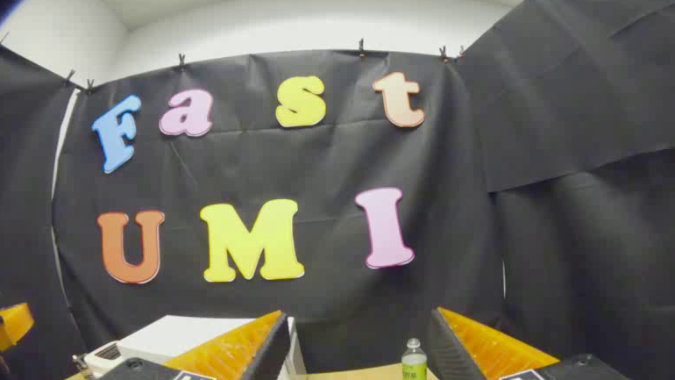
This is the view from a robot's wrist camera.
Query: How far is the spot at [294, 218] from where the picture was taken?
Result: ~90.1 cm.
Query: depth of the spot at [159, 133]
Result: ~88.6 cm.
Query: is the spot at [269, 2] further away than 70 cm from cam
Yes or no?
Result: Yes.
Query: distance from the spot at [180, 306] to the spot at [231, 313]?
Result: ~19.2 cm.
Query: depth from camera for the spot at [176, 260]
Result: ~81.0 cm.
